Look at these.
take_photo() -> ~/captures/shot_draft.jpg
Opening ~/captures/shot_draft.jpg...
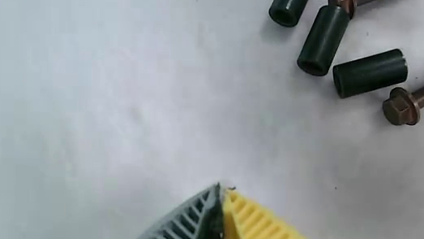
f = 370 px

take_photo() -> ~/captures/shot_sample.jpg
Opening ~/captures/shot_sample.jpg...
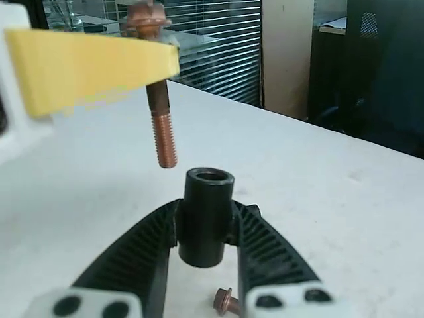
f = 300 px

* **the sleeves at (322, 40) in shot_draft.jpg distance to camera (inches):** 7
